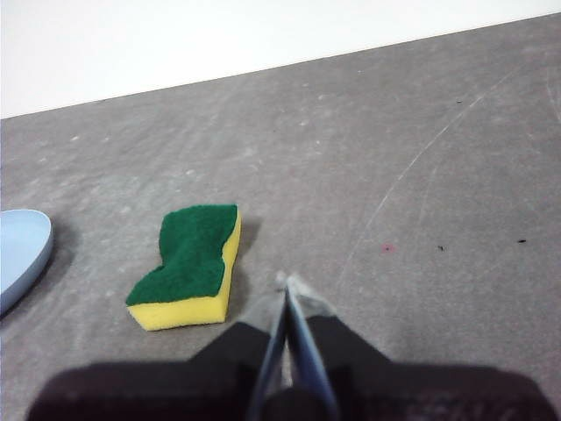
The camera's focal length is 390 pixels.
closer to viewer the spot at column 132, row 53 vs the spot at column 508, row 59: The spot at column 508, row 59.
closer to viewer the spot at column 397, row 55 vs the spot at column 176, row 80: The spot at column 397, row 55.
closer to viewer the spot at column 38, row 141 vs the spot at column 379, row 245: The spot at column 379, row 245.
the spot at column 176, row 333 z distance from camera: 0.278 metres.
